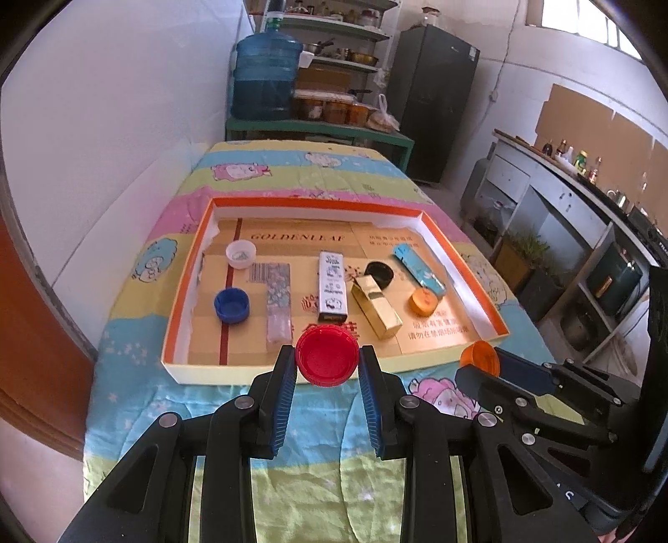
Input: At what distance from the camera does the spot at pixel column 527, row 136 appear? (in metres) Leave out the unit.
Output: 1.265
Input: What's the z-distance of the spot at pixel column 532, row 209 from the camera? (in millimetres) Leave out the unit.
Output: 1069
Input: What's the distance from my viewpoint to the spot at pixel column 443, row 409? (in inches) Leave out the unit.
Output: 7.0
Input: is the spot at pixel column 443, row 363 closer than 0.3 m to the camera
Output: yep
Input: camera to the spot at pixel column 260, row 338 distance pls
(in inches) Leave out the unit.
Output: 7.9
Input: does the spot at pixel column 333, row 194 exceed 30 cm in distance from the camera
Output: yep
